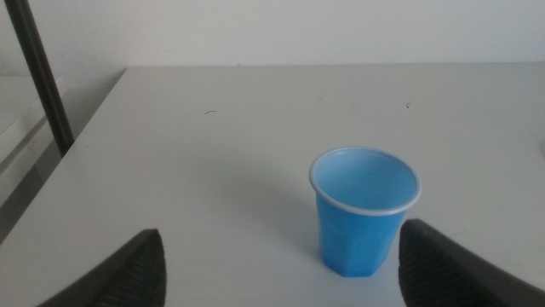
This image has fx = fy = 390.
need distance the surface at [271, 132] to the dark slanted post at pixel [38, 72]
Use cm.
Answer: 25.6 cm
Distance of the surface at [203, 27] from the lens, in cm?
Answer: 60.0 cm
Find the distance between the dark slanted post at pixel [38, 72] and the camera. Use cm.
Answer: 40.2 cm
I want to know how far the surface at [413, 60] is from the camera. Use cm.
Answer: 62.6 cm
